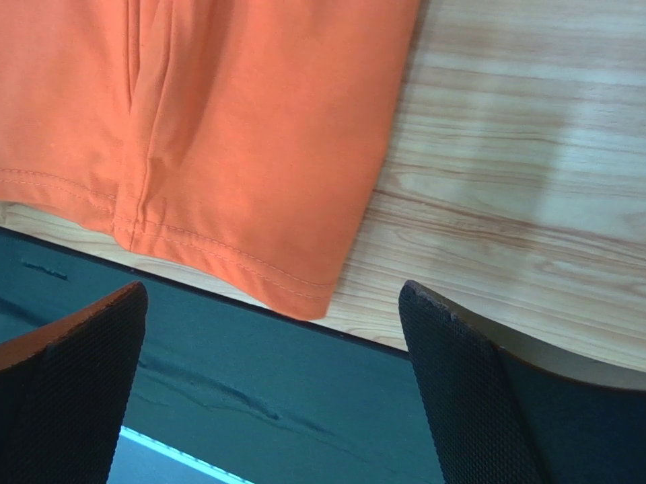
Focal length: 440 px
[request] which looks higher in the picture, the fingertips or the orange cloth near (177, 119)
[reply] The orange cloth near (177, 119).
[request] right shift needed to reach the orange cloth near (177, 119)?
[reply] No.
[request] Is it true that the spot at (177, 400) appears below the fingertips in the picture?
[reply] Yes.
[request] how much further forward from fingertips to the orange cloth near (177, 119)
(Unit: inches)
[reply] 2.6
